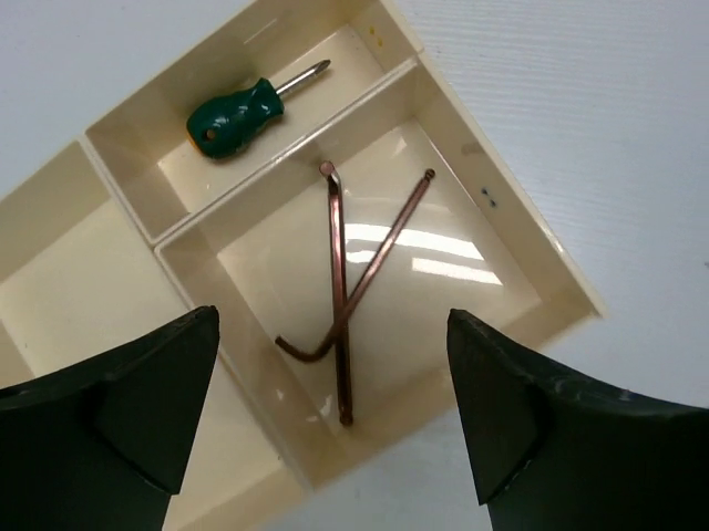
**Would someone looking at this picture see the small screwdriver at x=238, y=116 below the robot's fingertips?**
No.

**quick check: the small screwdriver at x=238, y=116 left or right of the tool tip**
Going by the photo, left.

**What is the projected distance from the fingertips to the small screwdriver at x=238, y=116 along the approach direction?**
About 15.2 centimetres along the axis.

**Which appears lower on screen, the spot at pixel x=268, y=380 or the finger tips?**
In the frame, the spot at pixel x=268, y=380 appears lower than the finger tips.

